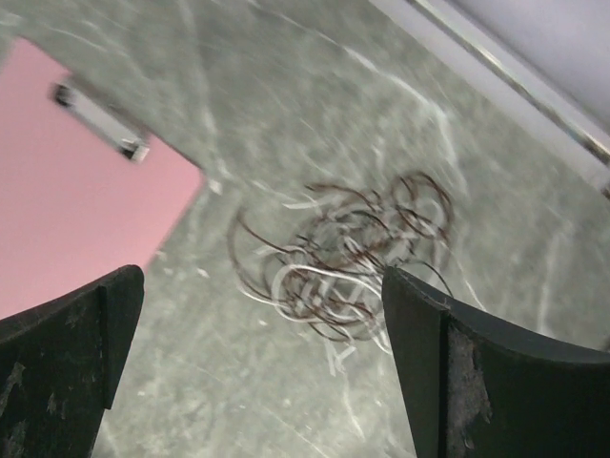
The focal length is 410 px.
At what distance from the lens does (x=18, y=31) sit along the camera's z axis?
0.352m

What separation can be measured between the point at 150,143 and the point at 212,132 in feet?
0.183

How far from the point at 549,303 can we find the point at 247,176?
266mm

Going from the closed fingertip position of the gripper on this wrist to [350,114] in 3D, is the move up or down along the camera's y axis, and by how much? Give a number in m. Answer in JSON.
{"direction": "up", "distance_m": 0.112}

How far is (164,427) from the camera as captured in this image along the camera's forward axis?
1.220 feet

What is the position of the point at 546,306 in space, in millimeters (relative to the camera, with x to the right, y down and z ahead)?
(192, 62, 342)

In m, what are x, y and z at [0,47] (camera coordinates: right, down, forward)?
(-0.278, -0.166, 0.354)

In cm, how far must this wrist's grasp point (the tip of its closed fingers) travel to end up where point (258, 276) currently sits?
20.9

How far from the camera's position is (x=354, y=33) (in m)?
0.335

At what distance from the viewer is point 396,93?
1.106 ft

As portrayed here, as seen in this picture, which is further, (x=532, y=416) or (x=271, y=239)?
(x=271, y=239)

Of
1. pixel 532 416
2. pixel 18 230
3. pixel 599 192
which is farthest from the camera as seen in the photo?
pixel 18 230

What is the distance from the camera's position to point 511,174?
1.105ft

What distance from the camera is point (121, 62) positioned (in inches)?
13.72

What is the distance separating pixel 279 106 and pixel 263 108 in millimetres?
14

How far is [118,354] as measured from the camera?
0.124 meters

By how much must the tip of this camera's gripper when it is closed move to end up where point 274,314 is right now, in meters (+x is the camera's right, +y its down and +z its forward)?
(-0.011, 0.056, 0.208)

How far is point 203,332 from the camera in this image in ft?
1.188

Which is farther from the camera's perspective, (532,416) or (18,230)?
(18,230)

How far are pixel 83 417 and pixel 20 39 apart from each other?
15.27 inches

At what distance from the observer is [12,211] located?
364 mm

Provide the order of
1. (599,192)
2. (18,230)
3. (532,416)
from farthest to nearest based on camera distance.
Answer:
1. (18,230)
2. (599,192)
3. (532,416)

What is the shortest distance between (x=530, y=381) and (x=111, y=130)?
14.35 inches

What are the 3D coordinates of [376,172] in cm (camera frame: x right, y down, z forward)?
(5.7, -4.6, 34.3)

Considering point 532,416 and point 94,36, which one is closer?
point 532,416

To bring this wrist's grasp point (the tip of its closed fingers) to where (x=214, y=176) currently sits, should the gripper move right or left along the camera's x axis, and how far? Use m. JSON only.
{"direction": "left", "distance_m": 0.062}

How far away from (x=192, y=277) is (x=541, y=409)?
0.326 metres
